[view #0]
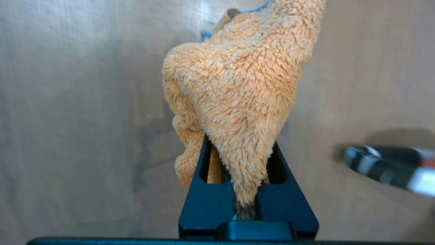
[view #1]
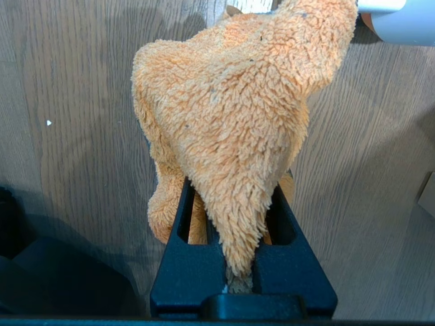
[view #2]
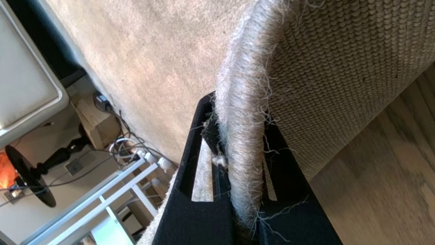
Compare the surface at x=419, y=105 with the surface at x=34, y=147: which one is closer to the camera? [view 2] The surface at x=419, y=105.
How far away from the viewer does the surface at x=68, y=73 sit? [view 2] Its depth is about 58.3 in.
